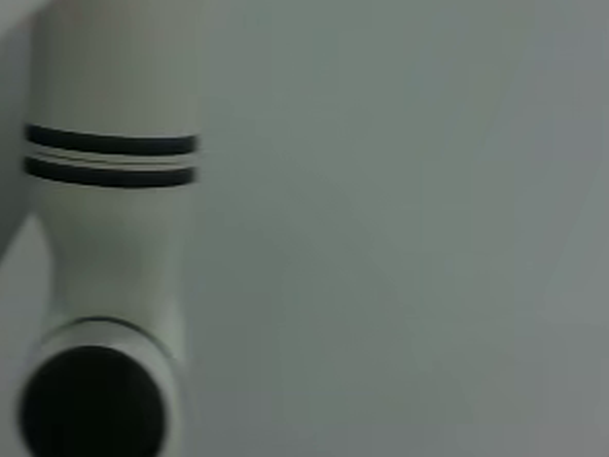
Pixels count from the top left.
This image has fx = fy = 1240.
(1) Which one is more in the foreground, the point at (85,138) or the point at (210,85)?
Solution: The point at (85,138) and the point at (210,85) differ in depth, and the closer of them is the point at (85,138).
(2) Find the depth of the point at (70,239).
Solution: The point at (70,239) appears at a camera distance of 0.495 m.
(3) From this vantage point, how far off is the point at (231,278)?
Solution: The camera sees the point at (231,278) at a depth of 0.785 m.
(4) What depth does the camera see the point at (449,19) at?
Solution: From where the picture was taken, the point at (449,19) is about 0.765 m away.
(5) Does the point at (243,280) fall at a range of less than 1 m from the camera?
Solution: Yes.
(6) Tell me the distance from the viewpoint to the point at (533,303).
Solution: The distance from the camera to the point at (533,303) is 0.757 m.
